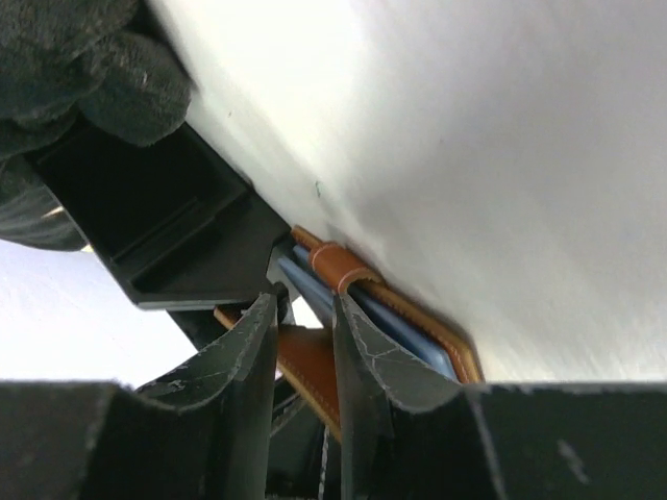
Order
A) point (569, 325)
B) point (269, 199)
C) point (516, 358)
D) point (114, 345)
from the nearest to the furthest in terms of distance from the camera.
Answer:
point (569, 325) → point (516, 358) → point (269, 199) → point (114, 345)

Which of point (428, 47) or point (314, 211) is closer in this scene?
point (428, 47)

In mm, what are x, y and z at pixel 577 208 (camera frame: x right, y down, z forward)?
(39, -7, 74)

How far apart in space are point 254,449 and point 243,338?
2.4 centimetres

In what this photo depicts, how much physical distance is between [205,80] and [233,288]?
0.09 metres

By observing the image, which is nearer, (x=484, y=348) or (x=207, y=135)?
(x=484, y=348)

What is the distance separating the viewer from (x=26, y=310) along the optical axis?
0.64 meters

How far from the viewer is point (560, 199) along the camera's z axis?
76 millimetres

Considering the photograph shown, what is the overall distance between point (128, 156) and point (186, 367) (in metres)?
0.18

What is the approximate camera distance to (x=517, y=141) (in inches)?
2.92

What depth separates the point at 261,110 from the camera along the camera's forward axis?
0.15 metres

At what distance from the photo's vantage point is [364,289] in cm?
16.8

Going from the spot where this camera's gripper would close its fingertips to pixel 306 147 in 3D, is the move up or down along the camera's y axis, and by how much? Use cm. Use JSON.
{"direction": "up", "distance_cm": 4.9}

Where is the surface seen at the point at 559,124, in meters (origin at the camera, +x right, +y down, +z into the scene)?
(0.032, -0.018, 0.066)

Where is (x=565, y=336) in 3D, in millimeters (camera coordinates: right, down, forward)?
(50, 19, 100)

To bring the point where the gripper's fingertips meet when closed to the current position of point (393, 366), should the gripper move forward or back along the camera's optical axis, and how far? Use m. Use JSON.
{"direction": "back", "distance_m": 0.062}

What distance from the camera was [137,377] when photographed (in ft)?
2.28

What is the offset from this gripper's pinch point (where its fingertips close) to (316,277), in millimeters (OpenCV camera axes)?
(3, -6, 37)

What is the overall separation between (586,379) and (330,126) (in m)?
0.09

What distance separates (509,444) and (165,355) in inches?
29.68

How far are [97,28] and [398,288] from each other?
0.442 ft

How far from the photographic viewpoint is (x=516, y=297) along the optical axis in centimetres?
10.5

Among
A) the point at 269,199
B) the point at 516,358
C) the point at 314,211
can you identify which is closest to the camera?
the point at 516,358

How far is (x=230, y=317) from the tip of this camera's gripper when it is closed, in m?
0.07

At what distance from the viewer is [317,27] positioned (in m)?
0.10

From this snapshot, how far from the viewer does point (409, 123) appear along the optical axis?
0.09m

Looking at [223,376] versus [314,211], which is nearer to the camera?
[223,376]
